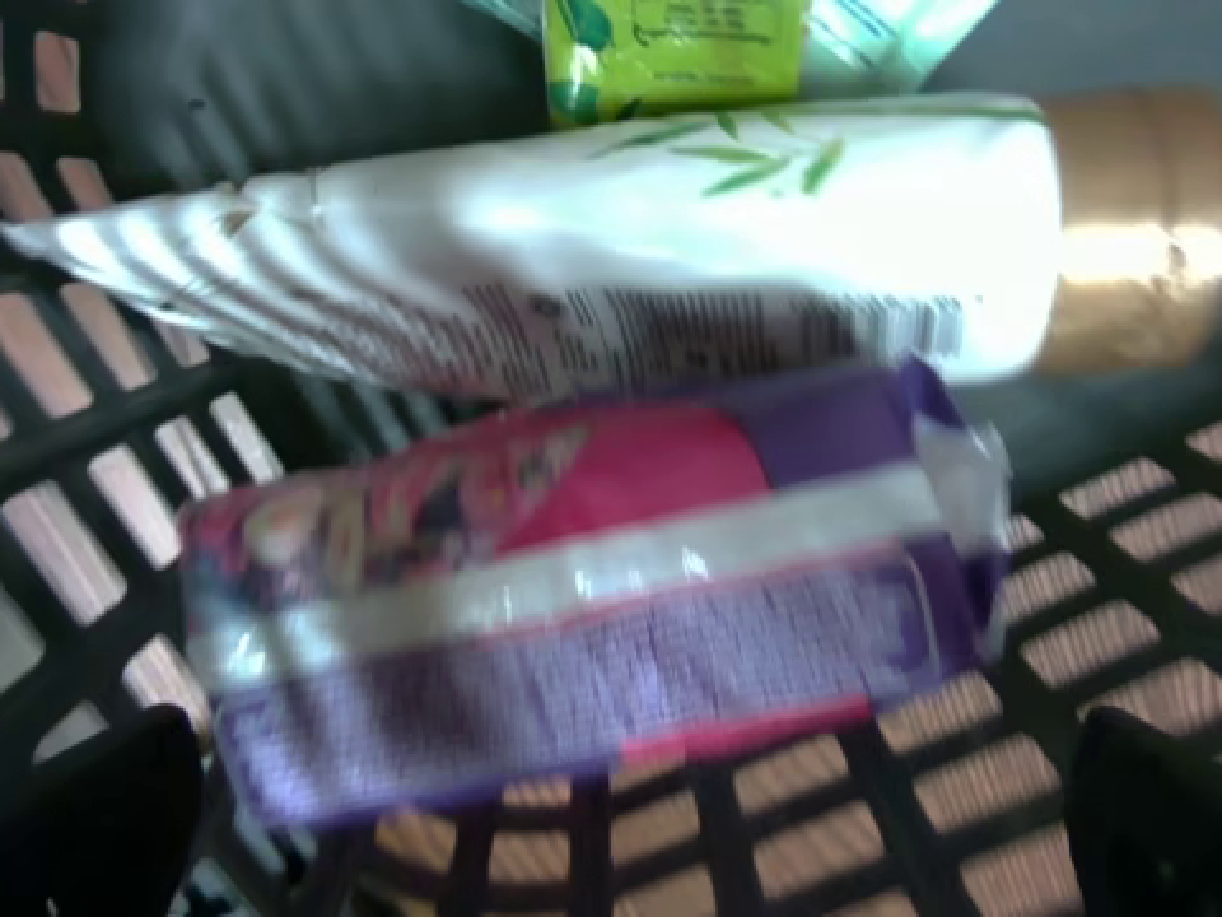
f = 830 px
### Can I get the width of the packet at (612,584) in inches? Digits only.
2.1

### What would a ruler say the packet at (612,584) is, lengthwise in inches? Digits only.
4.8

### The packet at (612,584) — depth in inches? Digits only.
4.5

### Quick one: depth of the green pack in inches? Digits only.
6.1

